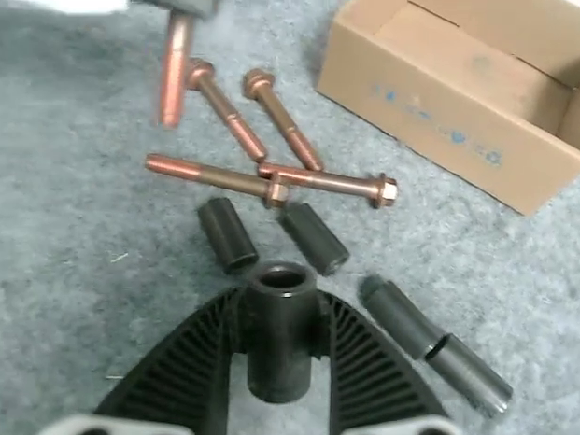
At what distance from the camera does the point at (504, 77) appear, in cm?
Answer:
The depth is 31.5cm.
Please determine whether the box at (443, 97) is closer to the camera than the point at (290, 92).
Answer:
yep
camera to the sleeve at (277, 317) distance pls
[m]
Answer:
Maybe 0.106m.
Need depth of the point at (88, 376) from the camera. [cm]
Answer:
I'd estimate 16.7cm.
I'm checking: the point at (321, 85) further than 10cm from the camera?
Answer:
yep
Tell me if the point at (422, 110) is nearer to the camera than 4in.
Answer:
nope
